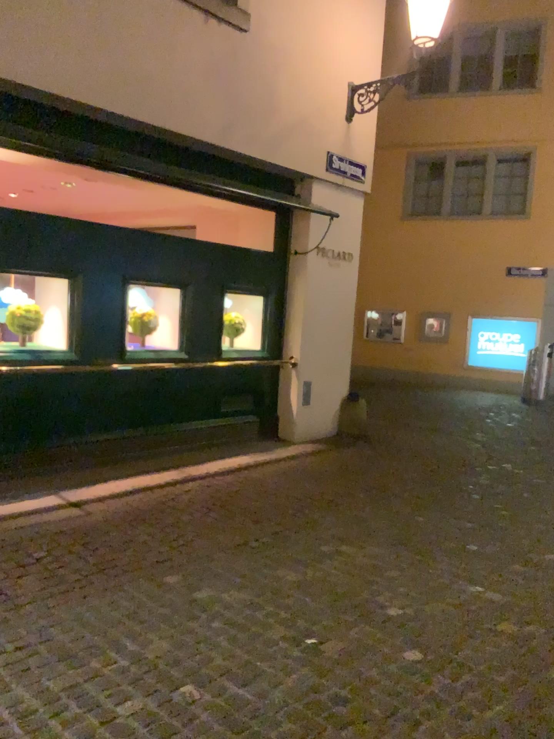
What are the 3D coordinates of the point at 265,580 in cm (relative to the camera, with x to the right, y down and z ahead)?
(-6, 125, 355)

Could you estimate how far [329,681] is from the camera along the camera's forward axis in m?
2.58

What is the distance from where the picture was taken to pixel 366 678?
262 centimetres

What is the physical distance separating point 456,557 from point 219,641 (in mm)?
1820

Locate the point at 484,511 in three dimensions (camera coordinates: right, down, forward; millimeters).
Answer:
(1664, 1191, 4934)

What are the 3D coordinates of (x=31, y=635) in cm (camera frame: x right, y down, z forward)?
(-113, 126, 286)

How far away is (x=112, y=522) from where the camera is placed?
4.32 m

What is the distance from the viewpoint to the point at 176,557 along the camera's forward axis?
382 centimetres

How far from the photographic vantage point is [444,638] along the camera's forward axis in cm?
298

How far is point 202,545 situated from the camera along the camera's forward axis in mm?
4031

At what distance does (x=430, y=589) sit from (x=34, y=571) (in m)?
2.25

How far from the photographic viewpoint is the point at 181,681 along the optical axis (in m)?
2.54

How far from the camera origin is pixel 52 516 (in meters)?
4.32

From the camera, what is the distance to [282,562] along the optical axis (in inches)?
150
